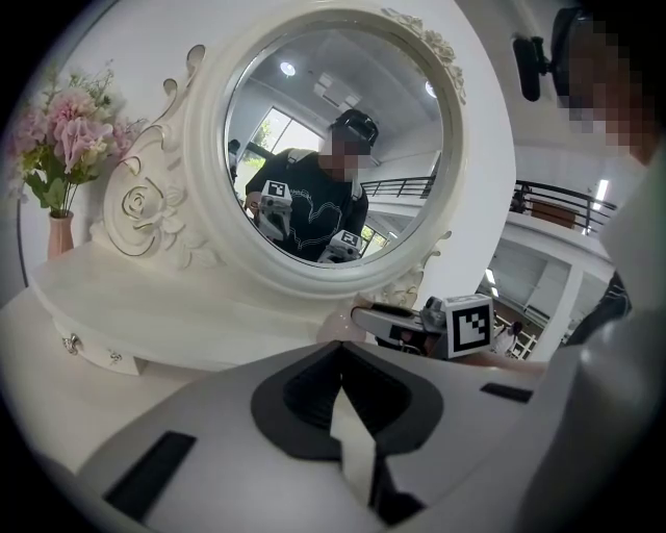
real distance the point at (264, 310) to the point at (258, 309): 1.1 centimeters
the point at (264, 310) distance from viewpoint: 24.5 centimeters
lens-to-point at (258, 309) distance: 24.0 centimeters
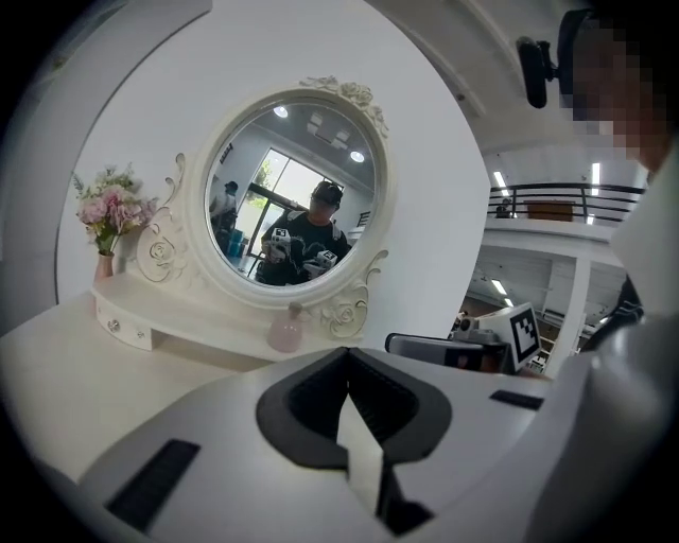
real distance the point at (365, 291) to the point at (436, 274): 38.2 centimeters
the point at (383, 319) distance from viewpoint: 55.0 centimeters
lens-to-point at (455, 140) distance: 57.2 centimeters
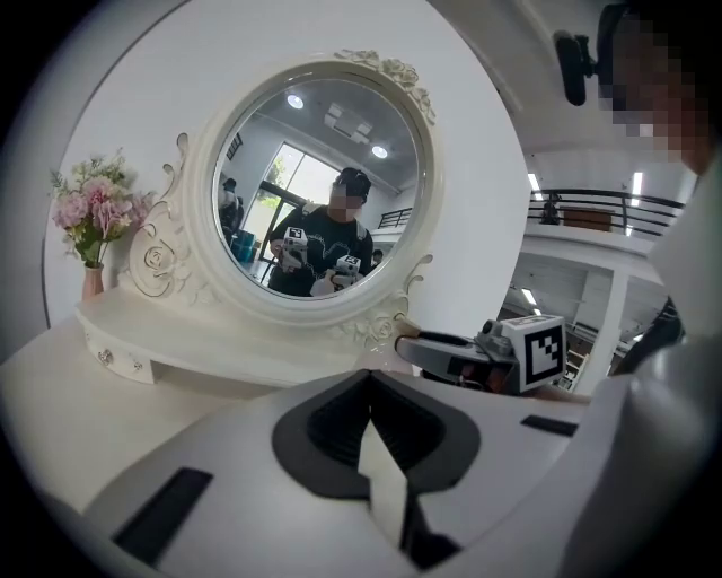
real distance the point at (368, 174) to the point at (381, 208): 8.7 centimeters
the point at (381, 208) distance from viewpoint: 38.8 centimeters
lens-to-point at (437, 159) distance: 35.9 centimeters
